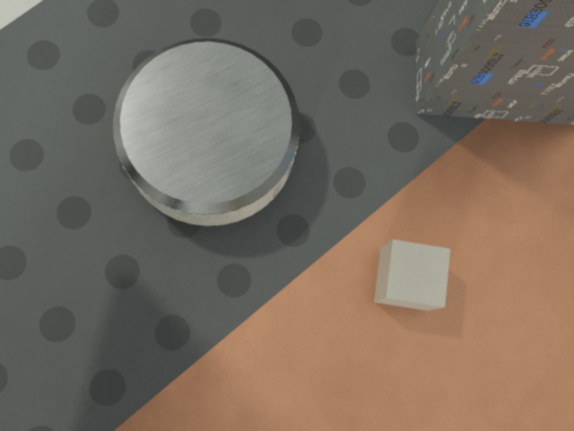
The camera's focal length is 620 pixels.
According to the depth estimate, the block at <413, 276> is 278 mm from the camera.
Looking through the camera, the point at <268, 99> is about 282 mm away.
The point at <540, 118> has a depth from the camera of 321 mm.
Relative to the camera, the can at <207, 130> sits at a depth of 277 mm.
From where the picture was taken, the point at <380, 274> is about 296 mm away.
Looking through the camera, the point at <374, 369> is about 294 mm away.
